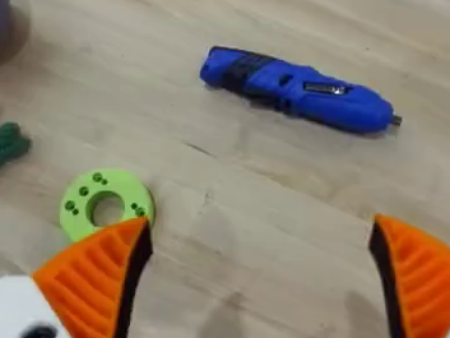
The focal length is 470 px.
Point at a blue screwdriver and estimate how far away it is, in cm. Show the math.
Location: (286, 86)
Opposite edges: (204, 62), (401, 120)
Size in the image = √((401 - 204)² + (120 - 62)²) = 205 px
Physical size ≈ 22.0 cm
Depth = focal length · physical size / size in the image = 470 · 22.0 / 205 = 50.4 cm
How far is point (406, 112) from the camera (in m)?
0.520
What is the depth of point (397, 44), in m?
0.545
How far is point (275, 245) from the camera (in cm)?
47.6
